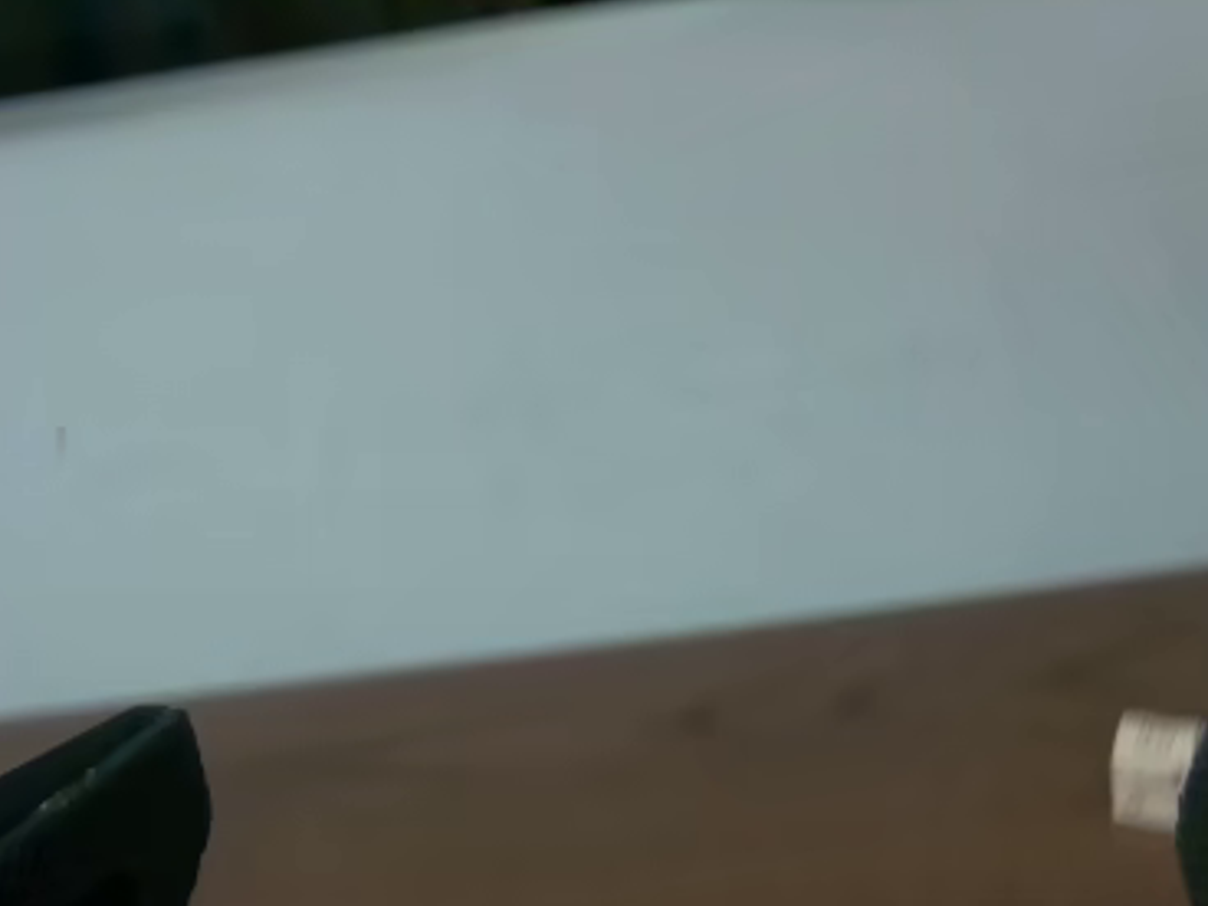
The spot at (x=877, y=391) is 0.130 meters above the table.
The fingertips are 0.250 meters off the table.
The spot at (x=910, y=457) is 0.086 meters above the table.
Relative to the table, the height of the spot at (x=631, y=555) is 0.044 meters.
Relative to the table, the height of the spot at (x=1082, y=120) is 0.274 meters.
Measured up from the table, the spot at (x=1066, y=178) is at 0.242 meters.
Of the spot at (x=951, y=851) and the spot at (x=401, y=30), the spot at (x=951, y=851) is lower.
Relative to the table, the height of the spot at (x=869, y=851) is 0.000 meters.
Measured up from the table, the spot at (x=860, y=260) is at 0.211 meters.
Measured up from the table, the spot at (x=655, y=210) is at 0.256 meters.
